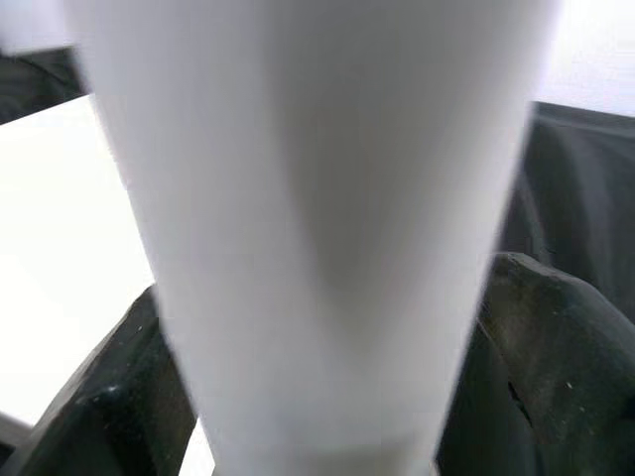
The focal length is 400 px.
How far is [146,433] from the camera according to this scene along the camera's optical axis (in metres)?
0.061

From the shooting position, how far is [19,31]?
795mm

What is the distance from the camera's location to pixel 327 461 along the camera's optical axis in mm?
62

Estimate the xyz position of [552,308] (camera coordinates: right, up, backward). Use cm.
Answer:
(3.9, -1.3, -6.7)

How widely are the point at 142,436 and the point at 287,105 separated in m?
0.053

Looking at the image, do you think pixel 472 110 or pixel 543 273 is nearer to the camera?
pixel 472 110

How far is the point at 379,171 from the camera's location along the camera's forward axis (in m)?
0.045

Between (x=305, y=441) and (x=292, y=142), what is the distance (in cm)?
4.5

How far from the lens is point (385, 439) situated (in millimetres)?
64

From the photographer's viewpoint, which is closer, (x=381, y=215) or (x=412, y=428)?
(x=381, y=215)

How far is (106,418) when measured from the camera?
0.056m

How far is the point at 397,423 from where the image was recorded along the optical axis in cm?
6.4

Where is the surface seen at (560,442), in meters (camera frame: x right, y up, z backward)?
(0.038, -0.033, -0.063)

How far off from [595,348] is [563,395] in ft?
0.034

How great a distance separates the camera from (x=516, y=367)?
0.074 metres

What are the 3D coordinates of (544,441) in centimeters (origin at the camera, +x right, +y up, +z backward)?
(3.7, -3.4, -6.6)

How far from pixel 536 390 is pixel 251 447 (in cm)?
4.9

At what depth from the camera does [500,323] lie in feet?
0.259

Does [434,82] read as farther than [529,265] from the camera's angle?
No

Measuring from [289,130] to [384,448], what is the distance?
5.3 centimetres

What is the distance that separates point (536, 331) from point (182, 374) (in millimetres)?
62
